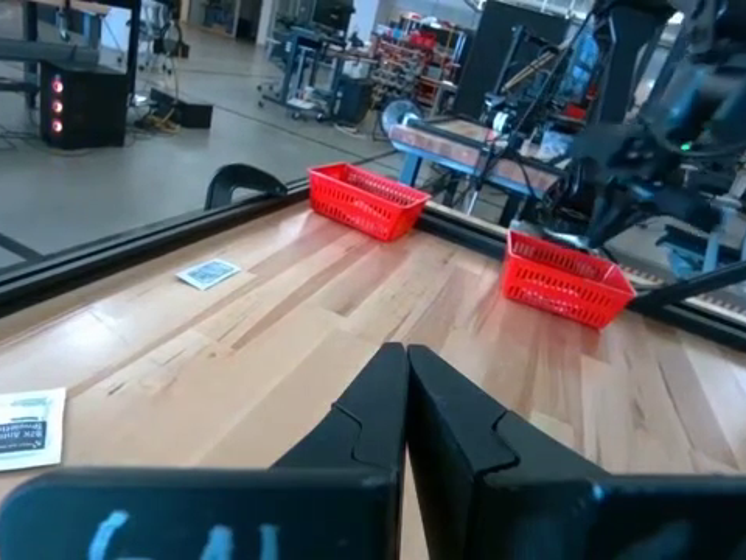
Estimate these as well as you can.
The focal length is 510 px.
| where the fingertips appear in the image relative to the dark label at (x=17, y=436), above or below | Above. |
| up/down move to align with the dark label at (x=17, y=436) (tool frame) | 112 millimetres down. |
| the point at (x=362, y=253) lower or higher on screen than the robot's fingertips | Higher. |
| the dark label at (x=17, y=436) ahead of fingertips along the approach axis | 126 millimetres. |
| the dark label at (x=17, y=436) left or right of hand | Left. |
